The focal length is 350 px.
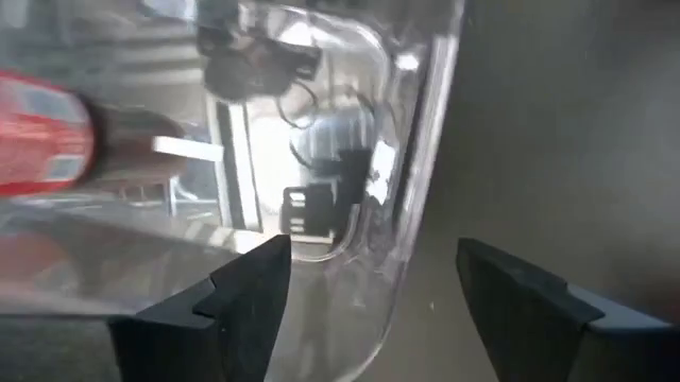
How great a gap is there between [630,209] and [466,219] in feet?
0.32

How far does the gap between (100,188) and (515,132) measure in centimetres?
25.0

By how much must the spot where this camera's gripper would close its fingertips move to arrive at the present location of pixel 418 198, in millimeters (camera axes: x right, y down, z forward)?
(34, -17, 93)

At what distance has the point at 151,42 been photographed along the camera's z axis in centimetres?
20.0

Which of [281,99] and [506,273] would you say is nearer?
[506,273]

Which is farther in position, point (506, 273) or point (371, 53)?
point (371, 53)

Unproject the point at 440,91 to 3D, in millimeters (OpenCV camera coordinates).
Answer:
(56, -59, 198)

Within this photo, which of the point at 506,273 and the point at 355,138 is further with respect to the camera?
the point at 355,138

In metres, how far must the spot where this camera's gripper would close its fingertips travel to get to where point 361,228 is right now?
0.10

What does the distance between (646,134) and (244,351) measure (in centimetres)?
24.3

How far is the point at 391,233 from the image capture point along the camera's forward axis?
205 mm

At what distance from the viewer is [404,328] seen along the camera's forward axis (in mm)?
209

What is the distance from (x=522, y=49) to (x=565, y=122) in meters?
0.05

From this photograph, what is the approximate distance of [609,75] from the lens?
196 millimetres

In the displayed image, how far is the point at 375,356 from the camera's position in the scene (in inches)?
8.28

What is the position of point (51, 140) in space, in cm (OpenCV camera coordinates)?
(-15.2, -2.8, 17.7)

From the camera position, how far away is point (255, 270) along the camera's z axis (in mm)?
79

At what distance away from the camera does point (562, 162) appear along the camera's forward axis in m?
0.20

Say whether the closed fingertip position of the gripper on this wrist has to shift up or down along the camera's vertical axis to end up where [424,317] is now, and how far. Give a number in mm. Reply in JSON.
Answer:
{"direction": "down", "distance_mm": 56}

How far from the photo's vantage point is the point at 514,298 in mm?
76

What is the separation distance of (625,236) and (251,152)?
0.744 feet

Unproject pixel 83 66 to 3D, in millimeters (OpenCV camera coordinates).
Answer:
(-154, -76, 202)

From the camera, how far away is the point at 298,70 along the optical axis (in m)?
0.20

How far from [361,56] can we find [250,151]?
8.5 cm

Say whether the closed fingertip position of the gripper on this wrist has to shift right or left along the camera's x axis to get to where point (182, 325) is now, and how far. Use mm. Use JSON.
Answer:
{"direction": "left", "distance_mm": 36}
